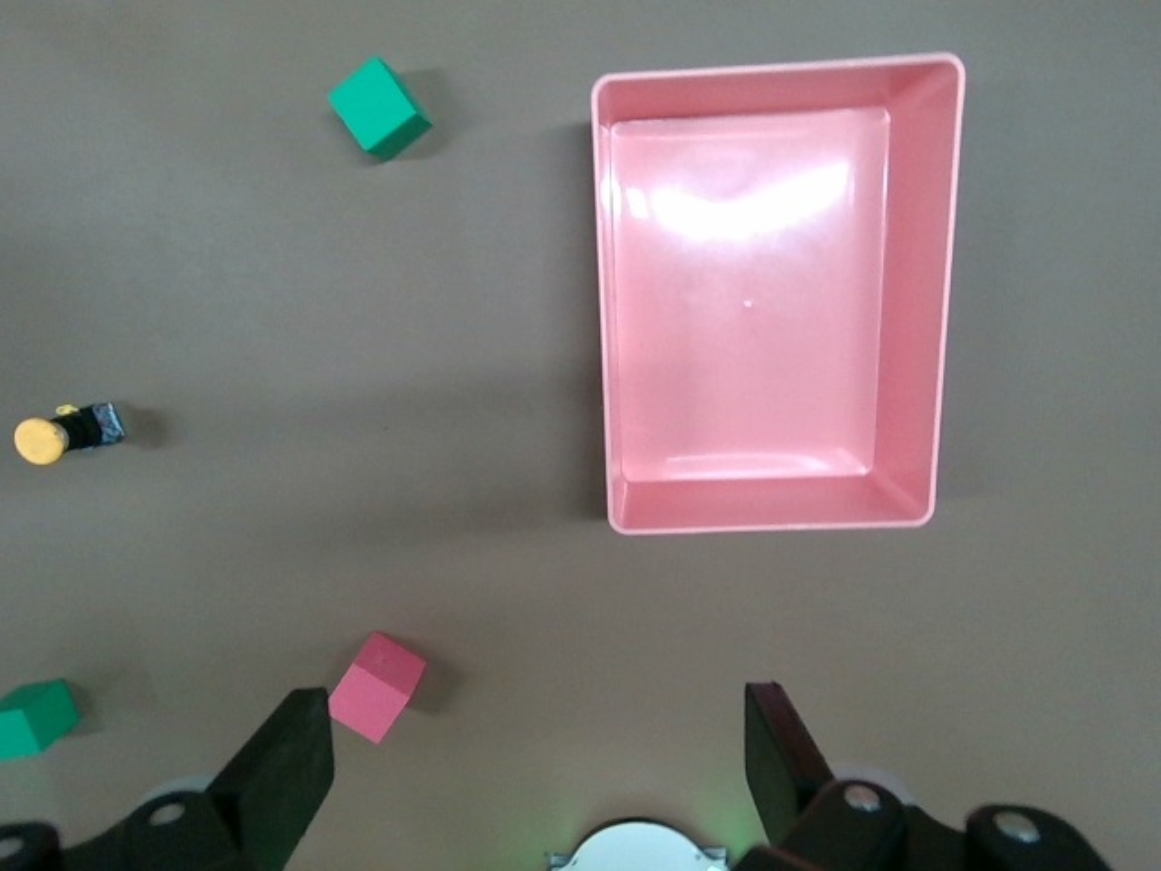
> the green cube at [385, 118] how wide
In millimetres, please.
51mm.
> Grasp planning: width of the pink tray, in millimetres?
255mm.
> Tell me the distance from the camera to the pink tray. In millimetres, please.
558mm.
